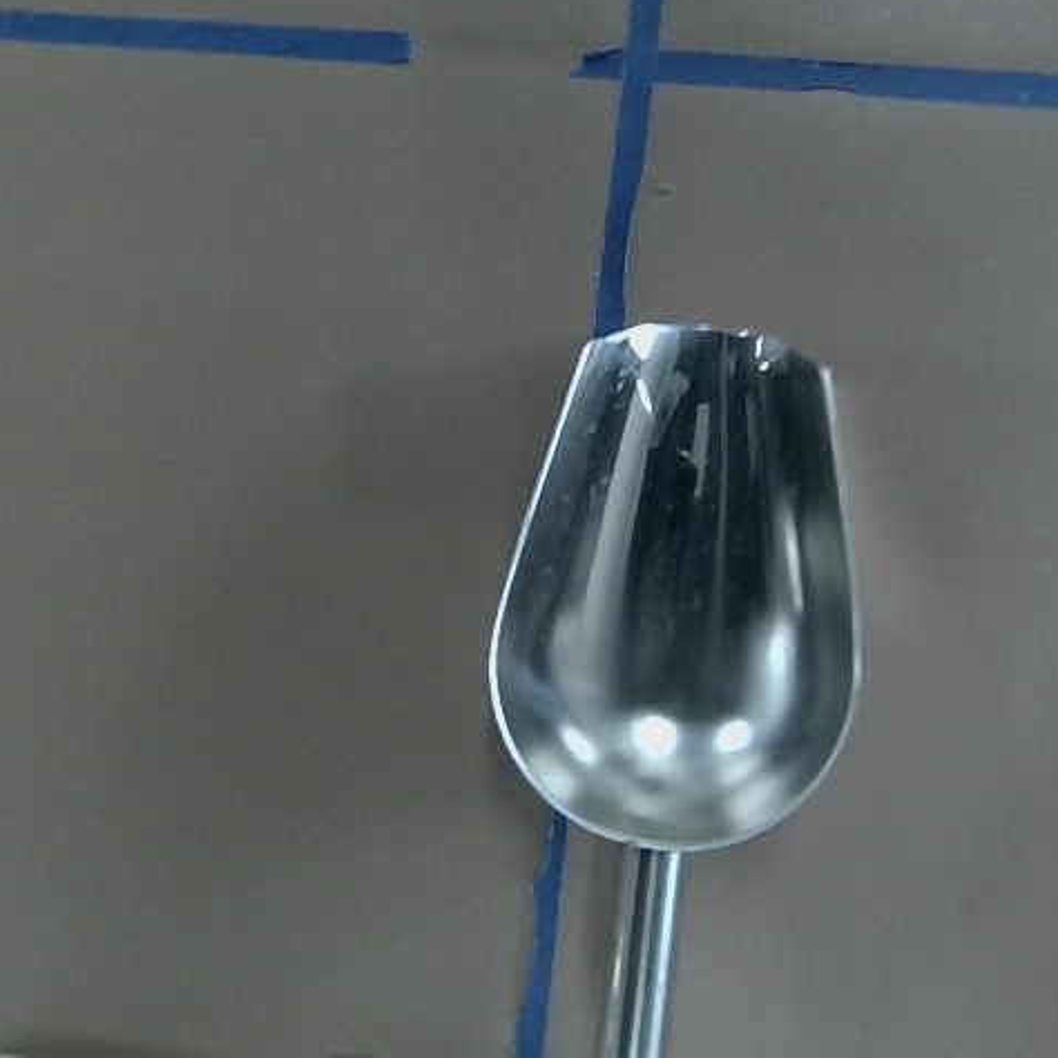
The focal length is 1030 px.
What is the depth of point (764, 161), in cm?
31.2
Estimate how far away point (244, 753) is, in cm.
33.4
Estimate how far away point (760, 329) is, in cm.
31.3
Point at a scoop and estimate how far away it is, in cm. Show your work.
Position in the image: (677, 635)
Opposite edges: (675, 326), (675, 920)
Size in pixels = 920 - 326 = 594 px
Real size ≈ 18.1 cm
Depth = focal length · real size / size in pixels = 1030 · 18.1 / 594 = 31.4 cm
